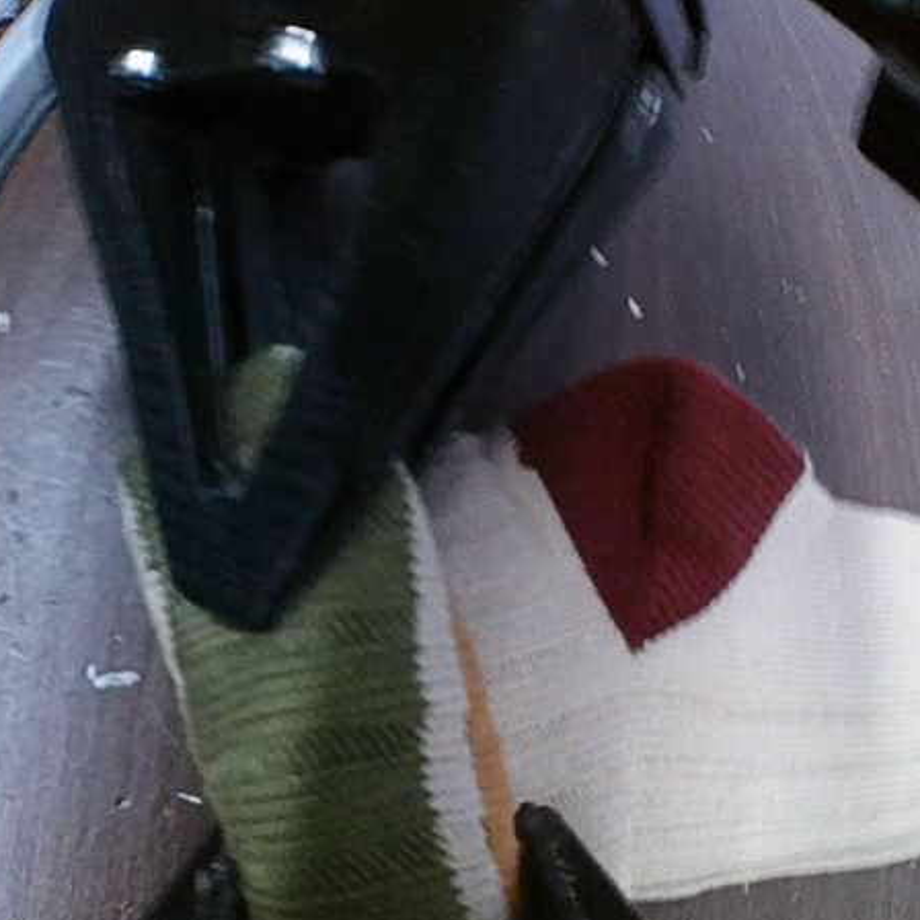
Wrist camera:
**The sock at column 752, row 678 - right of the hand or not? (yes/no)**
yes

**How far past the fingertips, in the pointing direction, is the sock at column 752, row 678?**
3.4 cm

